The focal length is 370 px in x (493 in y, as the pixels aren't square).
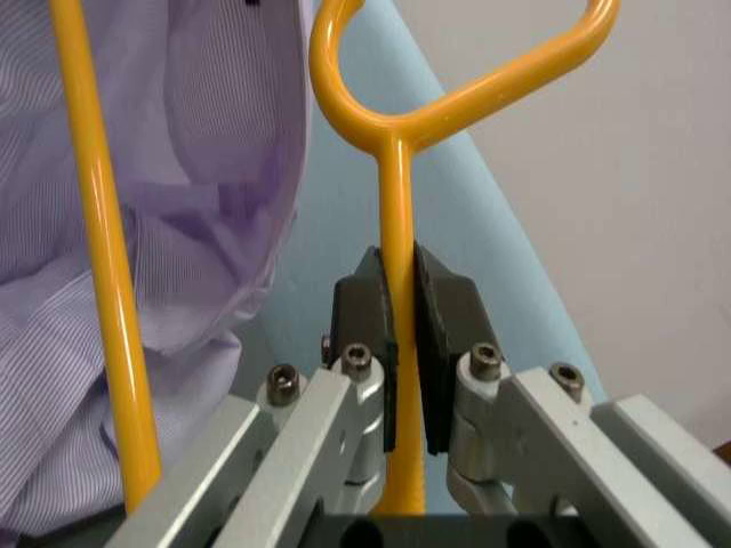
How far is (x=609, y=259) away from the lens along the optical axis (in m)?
0.585

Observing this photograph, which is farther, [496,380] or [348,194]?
[348,194]

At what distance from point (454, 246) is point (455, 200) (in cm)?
4.6

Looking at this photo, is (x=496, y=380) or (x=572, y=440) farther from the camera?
(x=496, y=380)

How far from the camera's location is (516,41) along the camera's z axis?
60.0 cm

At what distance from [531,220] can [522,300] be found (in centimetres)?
17.9

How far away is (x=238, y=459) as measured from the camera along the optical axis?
0.230 ft

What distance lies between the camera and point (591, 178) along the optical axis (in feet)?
1.915

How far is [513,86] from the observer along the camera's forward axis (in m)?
0.131

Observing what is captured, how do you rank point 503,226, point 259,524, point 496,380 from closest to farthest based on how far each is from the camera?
1. point 259,524
2. point 496,380
3. point 503,226

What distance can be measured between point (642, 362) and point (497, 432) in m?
0.659

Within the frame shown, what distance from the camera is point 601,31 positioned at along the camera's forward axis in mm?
132

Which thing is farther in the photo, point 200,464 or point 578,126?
point 578,126

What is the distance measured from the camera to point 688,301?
55.8cm

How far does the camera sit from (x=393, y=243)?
0.124 meters

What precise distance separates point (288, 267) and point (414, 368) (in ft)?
1.498

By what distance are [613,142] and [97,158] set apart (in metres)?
0.671

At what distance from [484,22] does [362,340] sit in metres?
0.648

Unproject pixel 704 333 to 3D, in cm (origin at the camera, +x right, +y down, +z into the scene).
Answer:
(52.4, 6.7, 55.5)

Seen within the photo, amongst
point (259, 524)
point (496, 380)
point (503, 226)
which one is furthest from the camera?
point (503, 226)

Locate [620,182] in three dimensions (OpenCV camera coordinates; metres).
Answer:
(0.407, -0.110, 0.572)

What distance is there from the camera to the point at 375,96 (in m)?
0.517

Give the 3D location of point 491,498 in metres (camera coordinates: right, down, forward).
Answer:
(0.031, 0.040, 0.088)
